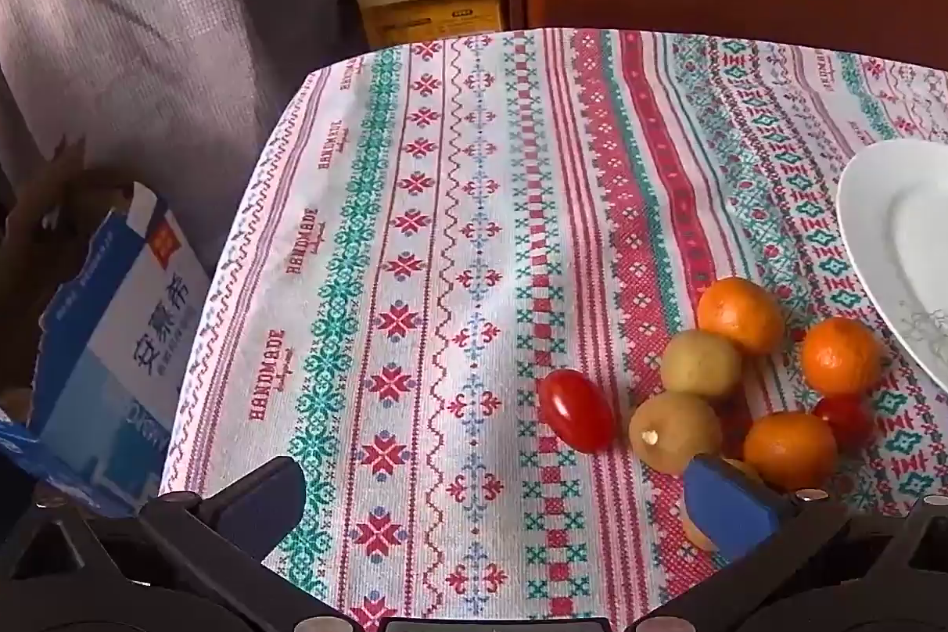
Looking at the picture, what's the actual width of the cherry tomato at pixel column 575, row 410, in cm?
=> 2
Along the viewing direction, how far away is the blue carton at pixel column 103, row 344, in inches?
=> 15
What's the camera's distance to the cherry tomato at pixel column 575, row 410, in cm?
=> 19
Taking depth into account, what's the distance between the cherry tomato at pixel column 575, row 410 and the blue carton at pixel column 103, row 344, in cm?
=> 37
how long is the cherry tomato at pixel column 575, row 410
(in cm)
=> 3
